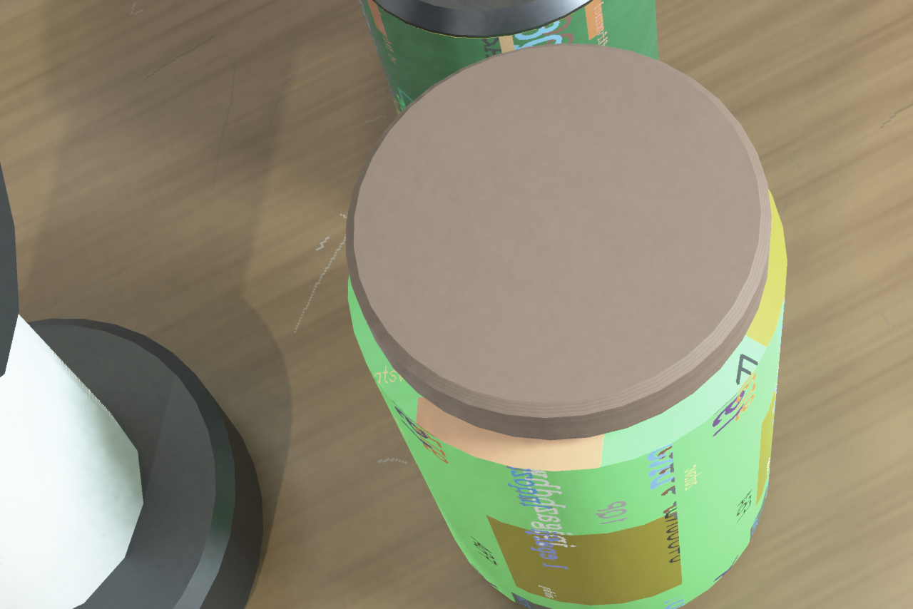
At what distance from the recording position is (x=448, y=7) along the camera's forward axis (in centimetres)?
35.0

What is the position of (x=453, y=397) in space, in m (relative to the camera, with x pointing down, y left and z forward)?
(0.017, 0.001, 0.276)

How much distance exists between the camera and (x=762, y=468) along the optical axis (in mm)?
357

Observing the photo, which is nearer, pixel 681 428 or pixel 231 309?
pixel 681 428

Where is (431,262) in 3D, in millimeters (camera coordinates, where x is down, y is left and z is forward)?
(-8, 5, 287)

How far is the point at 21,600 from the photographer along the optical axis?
14.34 inches

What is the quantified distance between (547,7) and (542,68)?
0.050 m

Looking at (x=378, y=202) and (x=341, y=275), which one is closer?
(x=378, y=202)

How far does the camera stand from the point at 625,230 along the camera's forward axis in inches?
11.17

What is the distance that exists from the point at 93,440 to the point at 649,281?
151 millimetres

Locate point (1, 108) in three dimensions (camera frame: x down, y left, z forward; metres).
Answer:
(-0.064, 0.147, 0.497)

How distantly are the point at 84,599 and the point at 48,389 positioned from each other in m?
0.068

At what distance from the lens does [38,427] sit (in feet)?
1.087

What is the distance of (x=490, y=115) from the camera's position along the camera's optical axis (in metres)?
0.299

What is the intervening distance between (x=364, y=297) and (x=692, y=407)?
6.4cm

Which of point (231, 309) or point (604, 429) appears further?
point (231, 309)

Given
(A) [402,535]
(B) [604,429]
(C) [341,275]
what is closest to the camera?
(B) [604,429]

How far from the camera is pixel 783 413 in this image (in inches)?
16.18

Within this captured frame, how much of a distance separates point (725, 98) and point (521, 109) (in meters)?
0.174

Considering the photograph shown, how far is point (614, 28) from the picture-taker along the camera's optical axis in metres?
0.366

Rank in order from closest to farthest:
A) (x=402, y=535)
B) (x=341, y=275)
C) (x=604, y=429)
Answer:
1. (x=604, y=429)
2. (x=402, y=535)
3. (x=341, y=275)

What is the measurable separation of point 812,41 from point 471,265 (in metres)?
0.217

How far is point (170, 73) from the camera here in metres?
0.493
